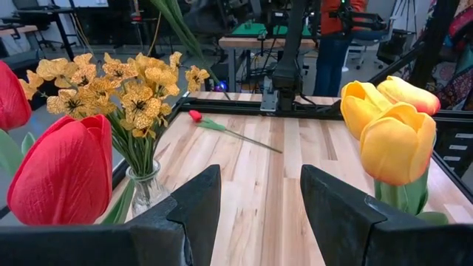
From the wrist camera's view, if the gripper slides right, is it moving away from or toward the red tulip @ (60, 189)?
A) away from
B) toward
A
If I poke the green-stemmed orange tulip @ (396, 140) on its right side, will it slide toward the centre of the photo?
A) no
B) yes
B
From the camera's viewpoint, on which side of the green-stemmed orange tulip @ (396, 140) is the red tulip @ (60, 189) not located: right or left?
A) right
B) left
A
